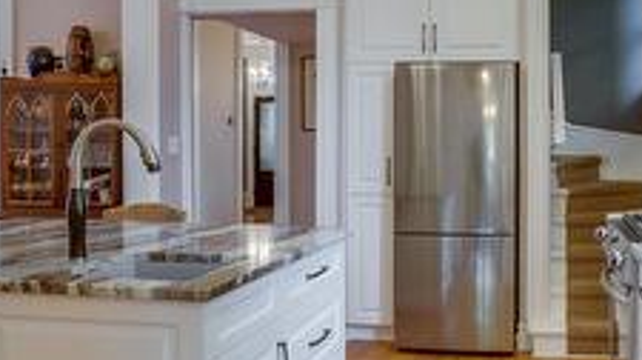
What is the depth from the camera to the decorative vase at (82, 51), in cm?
435.5
